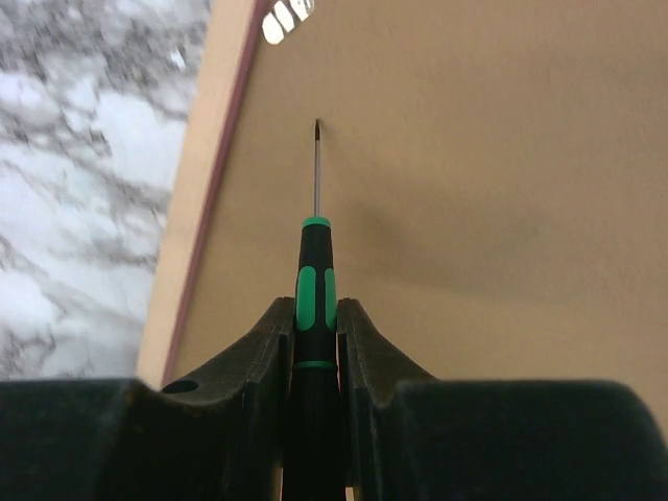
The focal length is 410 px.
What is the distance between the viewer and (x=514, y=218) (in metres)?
0.175

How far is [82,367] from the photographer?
0.821 ft

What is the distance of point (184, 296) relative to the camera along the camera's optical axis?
0.207 metres

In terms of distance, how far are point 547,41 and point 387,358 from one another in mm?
136

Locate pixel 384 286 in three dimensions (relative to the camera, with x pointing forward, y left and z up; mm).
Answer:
(193, -22, -16)

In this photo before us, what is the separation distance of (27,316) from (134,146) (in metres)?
0.134

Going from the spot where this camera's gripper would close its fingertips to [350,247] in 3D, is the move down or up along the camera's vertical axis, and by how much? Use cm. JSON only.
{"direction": "up", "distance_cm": 2.2}

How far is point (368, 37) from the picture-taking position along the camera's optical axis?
15.7 cm

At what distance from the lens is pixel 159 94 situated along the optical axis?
0.604 feet

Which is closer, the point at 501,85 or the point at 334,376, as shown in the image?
the point at 334,376

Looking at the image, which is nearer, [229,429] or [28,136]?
[229,429]

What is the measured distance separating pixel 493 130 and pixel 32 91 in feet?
0.690

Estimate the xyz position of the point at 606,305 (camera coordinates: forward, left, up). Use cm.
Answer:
(18.8, -12.5, -2.4)

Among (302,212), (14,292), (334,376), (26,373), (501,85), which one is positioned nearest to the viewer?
(334,376)

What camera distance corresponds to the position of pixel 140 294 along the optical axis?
0.225 m

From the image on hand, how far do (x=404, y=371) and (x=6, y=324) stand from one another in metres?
0.272

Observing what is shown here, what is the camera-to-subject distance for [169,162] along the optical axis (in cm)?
19.5

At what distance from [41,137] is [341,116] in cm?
15.1

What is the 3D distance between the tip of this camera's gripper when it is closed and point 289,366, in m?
0.049

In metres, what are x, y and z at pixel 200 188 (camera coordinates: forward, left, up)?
(0.186, 0.062, 0.029)

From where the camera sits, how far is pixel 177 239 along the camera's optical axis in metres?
0.200

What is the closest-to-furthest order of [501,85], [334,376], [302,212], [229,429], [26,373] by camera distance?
[229,429]
[334,376]
[501,85]
[302,212]
[26,373]

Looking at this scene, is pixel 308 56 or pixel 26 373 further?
pixel 26 373

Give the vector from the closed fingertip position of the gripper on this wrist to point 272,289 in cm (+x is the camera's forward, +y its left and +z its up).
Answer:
(5.2, 2.5, 0.2)

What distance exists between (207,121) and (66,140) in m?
0.079

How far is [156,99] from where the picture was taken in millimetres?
185

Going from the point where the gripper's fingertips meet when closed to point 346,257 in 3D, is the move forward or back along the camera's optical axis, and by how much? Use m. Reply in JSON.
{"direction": "forward", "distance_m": 0.041}
